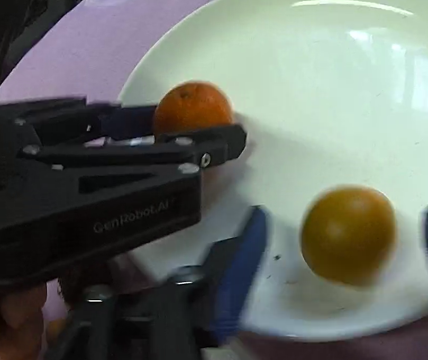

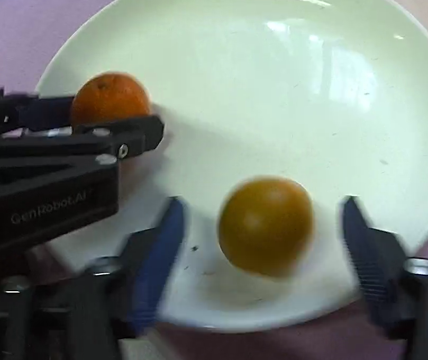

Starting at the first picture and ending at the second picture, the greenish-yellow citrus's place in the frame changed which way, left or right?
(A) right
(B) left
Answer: (B) left
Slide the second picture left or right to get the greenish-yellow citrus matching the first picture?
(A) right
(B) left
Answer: (A) right
